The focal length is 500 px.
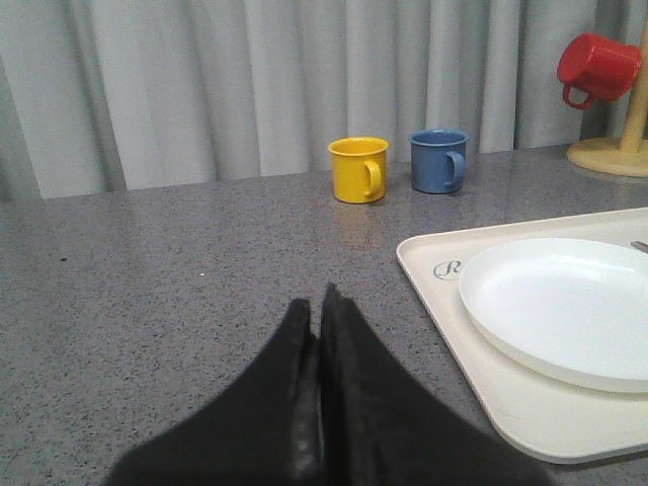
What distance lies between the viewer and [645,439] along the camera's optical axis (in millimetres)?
267

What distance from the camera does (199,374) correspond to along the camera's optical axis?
1.164 feet

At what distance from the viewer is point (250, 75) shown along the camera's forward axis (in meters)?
0.70

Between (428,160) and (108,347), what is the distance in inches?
16.66

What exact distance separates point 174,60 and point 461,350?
52.9cm

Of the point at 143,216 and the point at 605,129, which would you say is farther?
the point at 605,129

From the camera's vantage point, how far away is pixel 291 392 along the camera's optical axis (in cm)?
7.6

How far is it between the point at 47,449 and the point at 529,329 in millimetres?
333

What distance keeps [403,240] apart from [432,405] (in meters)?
0.46

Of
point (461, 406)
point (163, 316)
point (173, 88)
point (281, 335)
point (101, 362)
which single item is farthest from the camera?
point (173, 88)

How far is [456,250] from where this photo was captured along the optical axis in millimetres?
493

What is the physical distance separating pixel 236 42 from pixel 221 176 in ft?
0.64

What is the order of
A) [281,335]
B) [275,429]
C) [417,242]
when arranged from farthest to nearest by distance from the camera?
1. [417,242]
2. [281,335]
3. [275,429]

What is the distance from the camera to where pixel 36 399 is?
34.4 centimetres

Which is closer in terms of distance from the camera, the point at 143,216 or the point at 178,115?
the point at 143,216

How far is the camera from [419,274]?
0.46 metres

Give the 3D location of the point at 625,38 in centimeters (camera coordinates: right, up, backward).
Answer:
(44.9, 27.2, -74.8)

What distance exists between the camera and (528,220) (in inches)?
21.95

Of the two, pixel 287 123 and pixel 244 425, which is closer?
pixel 244 425

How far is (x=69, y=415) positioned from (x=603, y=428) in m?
0.33

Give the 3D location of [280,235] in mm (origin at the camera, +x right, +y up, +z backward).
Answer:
(-50, -17, -561)

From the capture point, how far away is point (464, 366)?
330 mm

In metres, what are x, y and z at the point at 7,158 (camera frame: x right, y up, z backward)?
(-0.449, 0.088, -0.709)
